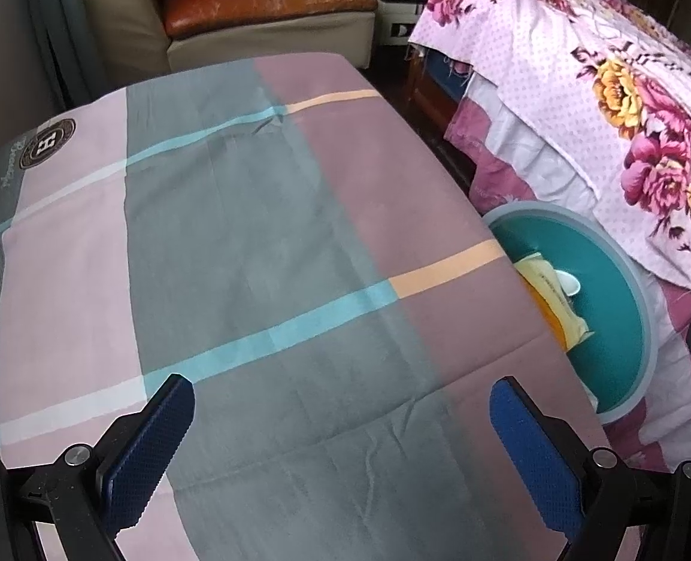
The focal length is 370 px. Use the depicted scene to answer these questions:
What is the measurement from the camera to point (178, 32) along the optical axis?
0.781 metres

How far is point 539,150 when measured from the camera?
1.706 feet

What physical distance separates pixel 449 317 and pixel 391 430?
0.077 m

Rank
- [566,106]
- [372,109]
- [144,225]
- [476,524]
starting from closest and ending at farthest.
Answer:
[476,524] → [144,225] → [372,109] → [566,106]

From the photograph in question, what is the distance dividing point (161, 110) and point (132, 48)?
2.463ft

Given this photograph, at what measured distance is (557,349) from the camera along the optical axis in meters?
0.208

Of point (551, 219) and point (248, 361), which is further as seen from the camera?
point (551, 219)

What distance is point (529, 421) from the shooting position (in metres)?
0.085

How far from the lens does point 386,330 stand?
0.687ft

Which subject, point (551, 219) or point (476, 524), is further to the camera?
point (551, 219)

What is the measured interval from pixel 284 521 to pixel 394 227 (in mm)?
194

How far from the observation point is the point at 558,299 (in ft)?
1.057

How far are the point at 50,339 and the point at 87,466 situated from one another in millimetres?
193

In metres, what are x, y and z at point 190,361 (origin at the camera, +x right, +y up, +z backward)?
(-0.088, -0.046, -0.192)

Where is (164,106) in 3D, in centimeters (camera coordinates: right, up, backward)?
(-19.0, 18.3, -32.2)

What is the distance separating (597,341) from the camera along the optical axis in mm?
369

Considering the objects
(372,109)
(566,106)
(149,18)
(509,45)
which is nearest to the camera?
(372,109)

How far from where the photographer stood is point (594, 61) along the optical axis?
0.366 meters

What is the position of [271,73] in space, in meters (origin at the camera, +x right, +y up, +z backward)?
(-0.082, 0.232, -0.360)

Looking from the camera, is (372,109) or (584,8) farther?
(584,8)

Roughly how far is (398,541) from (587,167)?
0.520m

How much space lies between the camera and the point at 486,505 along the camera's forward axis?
0.159 meters

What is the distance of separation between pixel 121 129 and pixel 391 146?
10.71 inches
